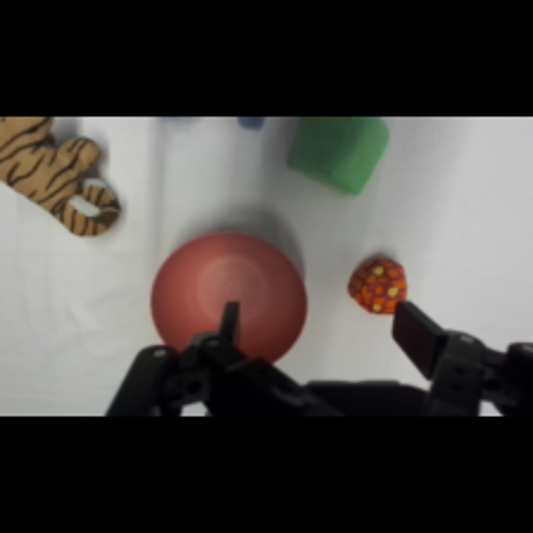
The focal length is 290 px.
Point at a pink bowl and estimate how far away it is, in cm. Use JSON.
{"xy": [191, 291], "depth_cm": 36.8}
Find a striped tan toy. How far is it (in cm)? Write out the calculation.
Position in the image: (48, 174)
Opposite edges: (34, 201), (80, 138)
Span in the image = sqrt((80 - 34)**2 + (201 - 138)**2) = 78 px
True span ~ 7.9 cm
Depth = focal length * true span / span in the image = 290 * 7.9 / 78 = 29.4 cm
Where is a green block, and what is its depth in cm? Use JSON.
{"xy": [341, 153], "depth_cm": 29.4}
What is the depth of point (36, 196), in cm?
28.6
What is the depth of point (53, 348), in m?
0.399
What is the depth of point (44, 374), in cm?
41.0
